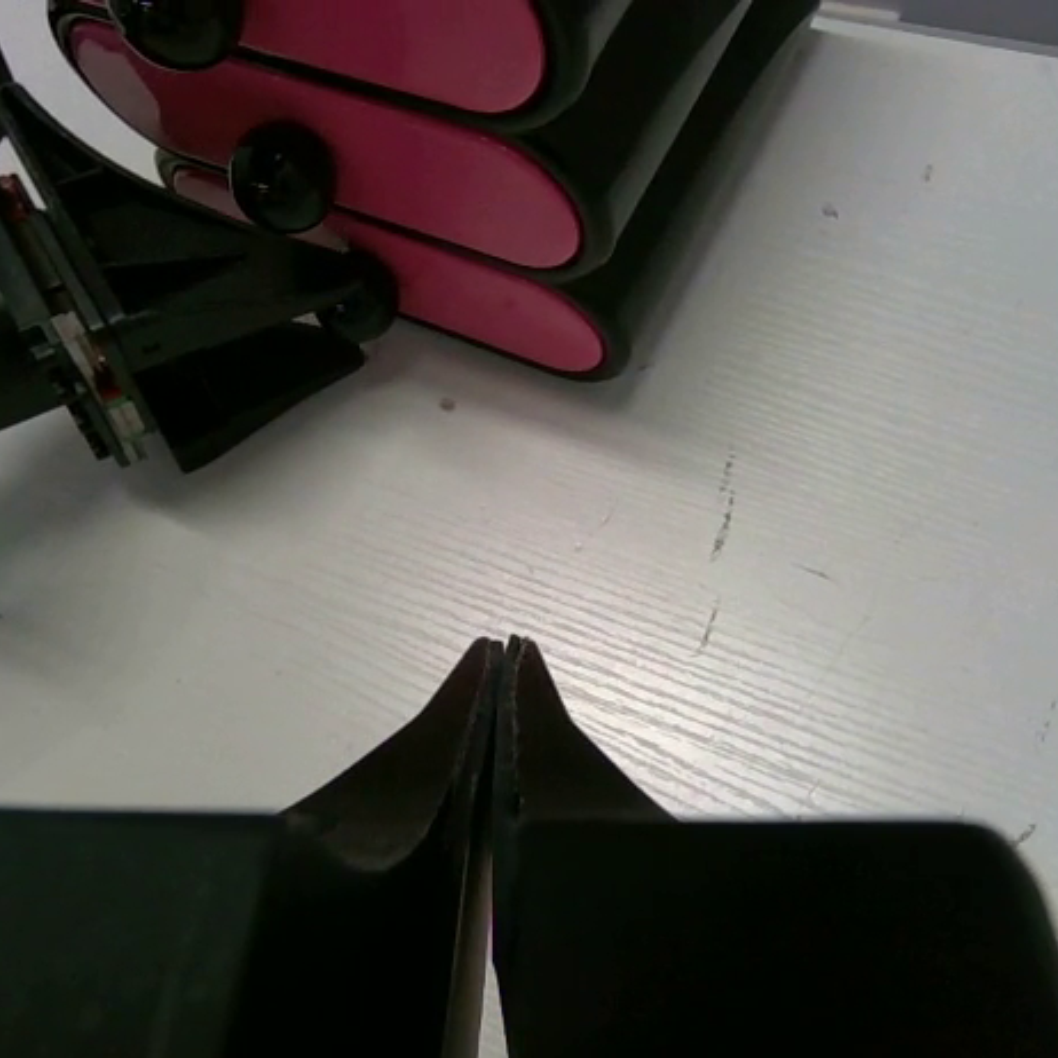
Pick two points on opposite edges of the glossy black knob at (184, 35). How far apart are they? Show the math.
True size ≈ 2.5 cm
Endpoints: (124, 35), (239, 35)
Size in pixels = 239 - 124 = 115 px
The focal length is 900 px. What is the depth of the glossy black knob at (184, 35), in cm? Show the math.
Depth = focal length · true size / size in pixels = 900 · 2.5 / 115 = 19.6 cm
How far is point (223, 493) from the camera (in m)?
0.336
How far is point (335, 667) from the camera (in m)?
0.305
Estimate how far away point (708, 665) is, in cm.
28.5
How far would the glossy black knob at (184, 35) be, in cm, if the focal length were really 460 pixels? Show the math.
Depth = focal length · true size / size in pixels = 460 · 2.5 / 115 = 10.0 cm
